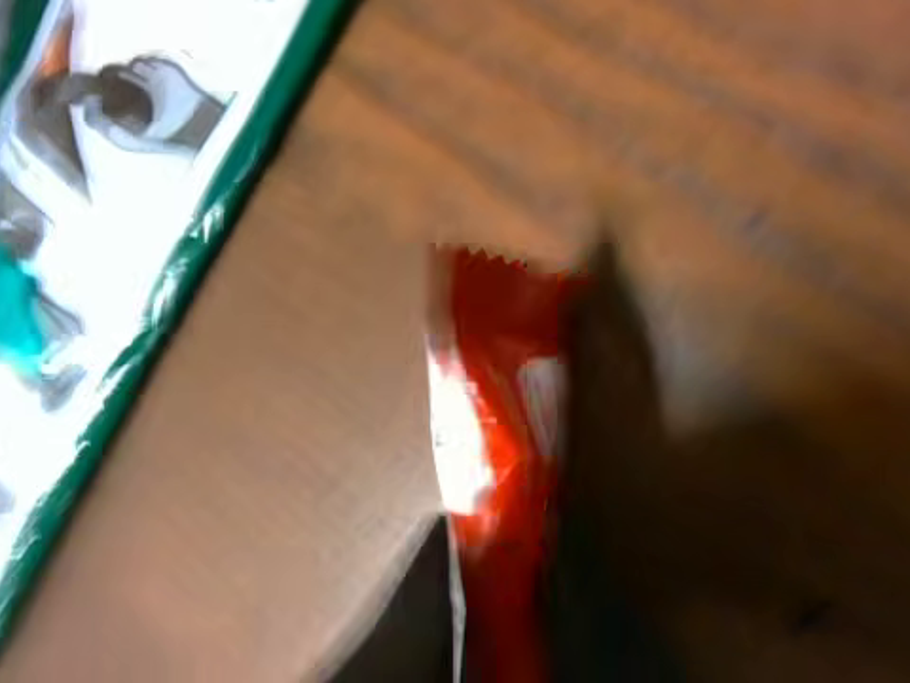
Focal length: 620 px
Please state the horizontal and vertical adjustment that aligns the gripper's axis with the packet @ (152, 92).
6.9 centimeters left; 6.5 centimeters up
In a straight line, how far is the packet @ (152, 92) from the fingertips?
about 11.3 centimeters
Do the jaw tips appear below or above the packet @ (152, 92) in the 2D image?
below
